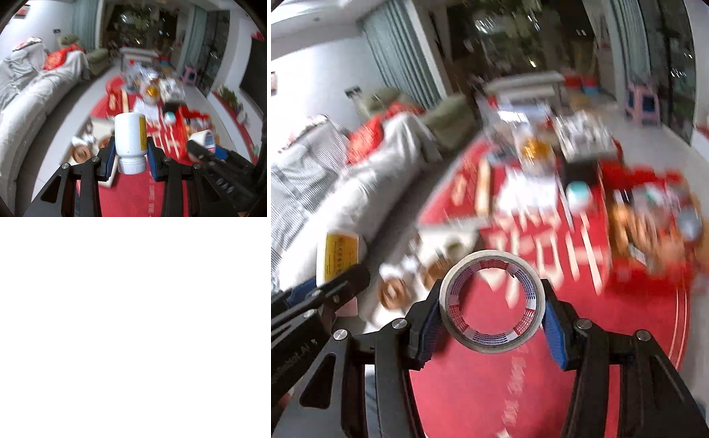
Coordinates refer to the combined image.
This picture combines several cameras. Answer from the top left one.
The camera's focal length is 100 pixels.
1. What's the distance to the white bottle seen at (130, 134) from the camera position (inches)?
approx. 3.7 inches
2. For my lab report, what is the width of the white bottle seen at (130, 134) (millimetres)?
approx. 32 millimetres
